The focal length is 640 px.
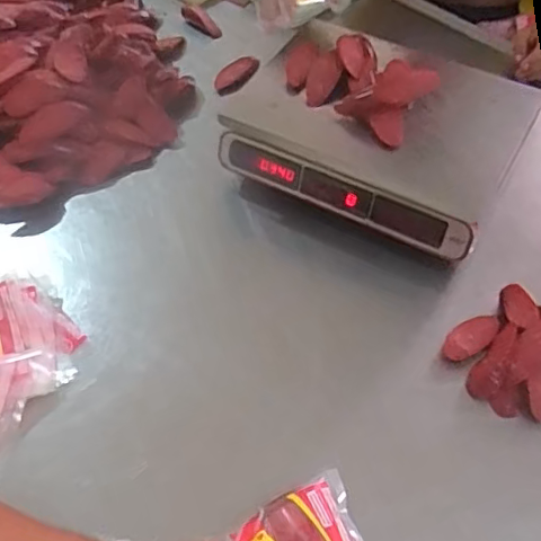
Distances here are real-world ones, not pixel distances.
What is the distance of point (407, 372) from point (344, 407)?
82 millimetres

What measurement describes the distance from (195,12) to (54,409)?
29.17 inches

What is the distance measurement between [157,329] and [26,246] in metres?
0.217

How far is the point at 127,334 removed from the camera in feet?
2.396

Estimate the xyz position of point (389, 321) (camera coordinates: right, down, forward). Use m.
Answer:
(0.139, 0.060, 0.743)

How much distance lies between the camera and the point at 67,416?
67.3cm

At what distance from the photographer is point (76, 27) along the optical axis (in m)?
0.928

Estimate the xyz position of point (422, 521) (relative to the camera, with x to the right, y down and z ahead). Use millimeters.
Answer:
(149, 246, 619)

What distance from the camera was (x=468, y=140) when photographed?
2.519ft

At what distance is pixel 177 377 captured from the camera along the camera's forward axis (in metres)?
0.707

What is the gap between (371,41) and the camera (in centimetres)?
88.8

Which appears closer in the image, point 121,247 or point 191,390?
point 191,390

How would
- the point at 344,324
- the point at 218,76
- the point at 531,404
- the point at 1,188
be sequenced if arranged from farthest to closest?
the point at 218,76 → the point at 1,188 → the point at 344,324 → the point at 531,404

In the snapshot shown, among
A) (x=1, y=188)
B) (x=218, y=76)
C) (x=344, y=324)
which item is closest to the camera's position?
(x=344, y=324)

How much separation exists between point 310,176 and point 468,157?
0.191m

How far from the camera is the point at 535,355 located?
2.218 feet

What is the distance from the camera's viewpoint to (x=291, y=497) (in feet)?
1.886

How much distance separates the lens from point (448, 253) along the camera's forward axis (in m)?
0.757

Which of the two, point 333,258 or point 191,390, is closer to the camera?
point 191,390

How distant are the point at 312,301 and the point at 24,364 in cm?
33.3

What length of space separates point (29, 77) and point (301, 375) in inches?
21.25

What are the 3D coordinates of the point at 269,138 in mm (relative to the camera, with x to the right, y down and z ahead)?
(-1, -166, 803)
